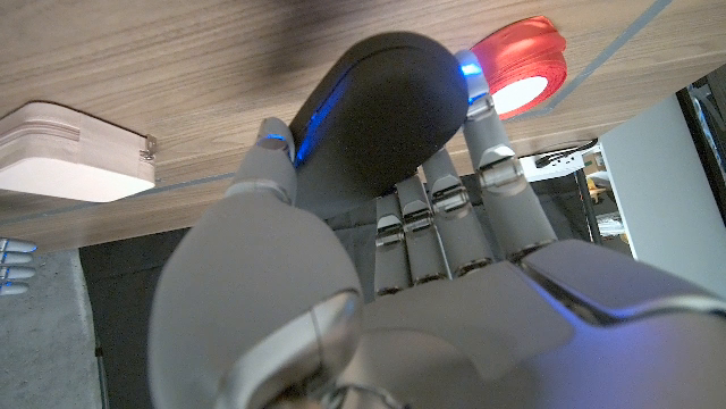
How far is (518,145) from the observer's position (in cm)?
55.0

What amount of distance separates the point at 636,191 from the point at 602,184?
0.40m

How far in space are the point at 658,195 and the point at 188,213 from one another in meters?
2.18

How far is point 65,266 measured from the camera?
0.80 meters

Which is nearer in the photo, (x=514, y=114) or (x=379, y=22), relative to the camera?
(x=379, y=22)

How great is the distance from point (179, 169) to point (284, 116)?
203 mm

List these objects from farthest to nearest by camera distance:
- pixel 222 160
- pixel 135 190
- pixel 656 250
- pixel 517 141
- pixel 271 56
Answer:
pixel 656 250 → pixel 517 141 → pixel 222 160 → pixel 135 190 → pixel 271 56

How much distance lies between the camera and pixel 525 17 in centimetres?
22.8

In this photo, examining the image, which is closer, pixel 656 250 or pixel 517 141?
pixel 517 141

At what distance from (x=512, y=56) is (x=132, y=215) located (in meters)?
0.70

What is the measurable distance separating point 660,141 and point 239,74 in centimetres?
210.9

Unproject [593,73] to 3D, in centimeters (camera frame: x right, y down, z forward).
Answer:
(30.2, -17.3, 33.1)

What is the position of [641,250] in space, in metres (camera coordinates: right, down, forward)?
(1.529, 0.170, 1.387)

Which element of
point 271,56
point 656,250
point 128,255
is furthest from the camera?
point 656,250

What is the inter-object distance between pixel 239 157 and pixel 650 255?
80.49 inches

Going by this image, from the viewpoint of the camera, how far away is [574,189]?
2.558 ft

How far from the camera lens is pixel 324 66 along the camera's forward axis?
9.43 inches

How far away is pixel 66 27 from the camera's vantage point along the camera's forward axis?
6.71 inches

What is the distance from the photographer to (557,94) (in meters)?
0.37

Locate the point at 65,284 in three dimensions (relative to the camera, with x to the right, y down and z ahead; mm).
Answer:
(-939, 195, 790)

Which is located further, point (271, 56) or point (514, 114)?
point (514, 114)

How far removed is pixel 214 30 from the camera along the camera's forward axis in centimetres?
18.9

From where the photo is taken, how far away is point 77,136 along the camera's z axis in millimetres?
234
